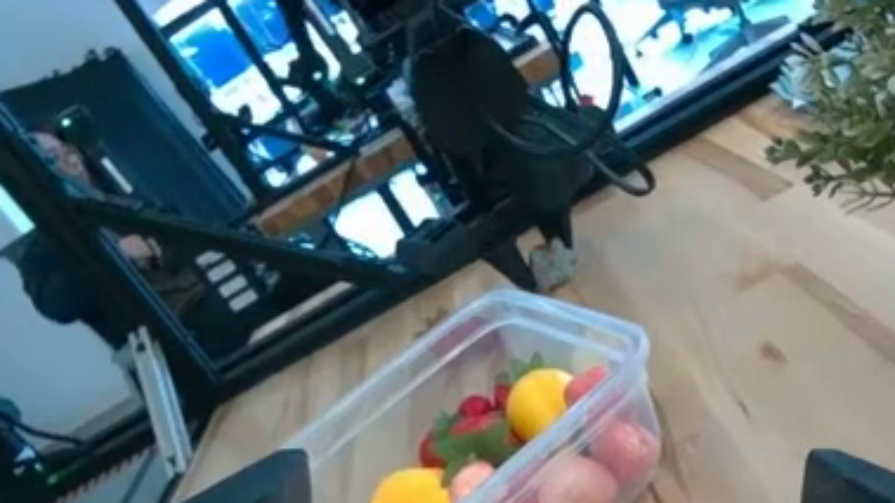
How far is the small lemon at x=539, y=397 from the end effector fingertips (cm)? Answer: 27.0 cm
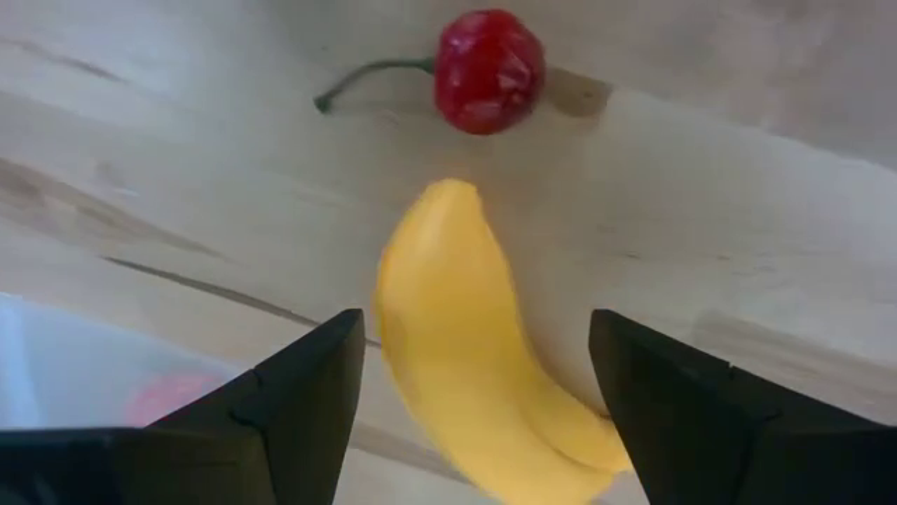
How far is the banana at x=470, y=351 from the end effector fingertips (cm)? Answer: 1.5 cm
